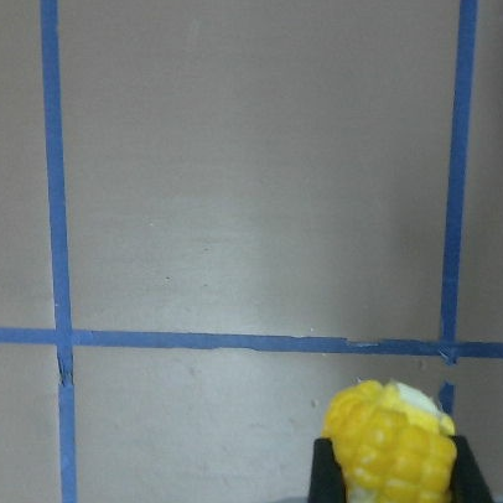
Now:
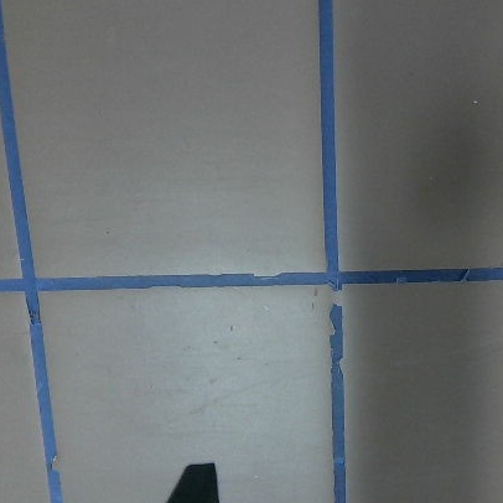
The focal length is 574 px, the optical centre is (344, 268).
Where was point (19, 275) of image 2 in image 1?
[51, 325]
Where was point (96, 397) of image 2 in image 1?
[135, 480]
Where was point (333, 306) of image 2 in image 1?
[444, 384]
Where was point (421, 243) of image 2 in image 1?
out of view
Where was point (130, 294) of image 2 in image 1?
[189, 355]
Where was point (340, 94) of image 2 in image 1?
[475, 120]
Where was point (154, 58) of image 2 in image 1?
[244, 63]
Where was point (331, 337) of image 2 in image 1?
hidden
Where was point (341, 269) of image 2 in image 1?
[458, 338]
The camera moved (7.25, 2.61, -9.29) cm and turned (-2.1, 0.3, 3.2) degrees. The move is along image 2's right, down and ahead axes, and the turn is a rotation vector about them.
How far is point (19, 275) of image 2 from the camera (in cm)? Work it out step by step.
Match in image 1: (51, 325)
Lens distortion: small
Without the rotation = (51, 325) rotated by (2.1, -0.3, -3.2) degrees = (51, 320)
Shift in y = 320 − 275 = 45 px
Pixels from centre = 320 − 268 = 52 px
Depth = (focal length × move down − pixels from centre × move ahead) / shift = (574 × 2.61 − 52 × (-9.29)) / 45 = (1498.14 − (-483.08)) / 45 = 1981.22 / 45 = 44.0 cm
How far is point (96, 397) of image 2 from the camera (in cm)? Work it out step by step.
Match in image 1: (135, 480)
Lens distortion: small
Without the rotation = (135, 480) rotated by (2.1, -0.3, -3.2) degrees = (146, 468)
Shift in y = 468 − 397 = 71 px
Pixels from centre = 468 − 268 = 200 px
Depth = (focal length × move down − pixels from centre × move ahead) / shift = (574 × 2.61 − 200 × (-9.29)) / 71 = (1498.14 − (-1858)) / 71 = 3356.14 / 71 = 47.3 cm
